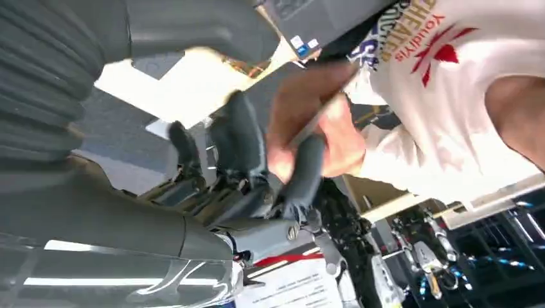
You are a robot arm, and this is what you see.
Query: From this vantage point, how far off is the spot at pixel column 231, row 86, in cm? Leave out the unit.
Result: 55
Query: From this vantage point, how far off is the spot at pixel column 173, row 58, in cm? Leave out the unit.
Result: 46
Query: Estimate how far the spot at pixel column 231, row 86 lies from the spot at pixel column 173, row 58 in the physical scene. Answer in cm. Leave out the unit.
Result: 12
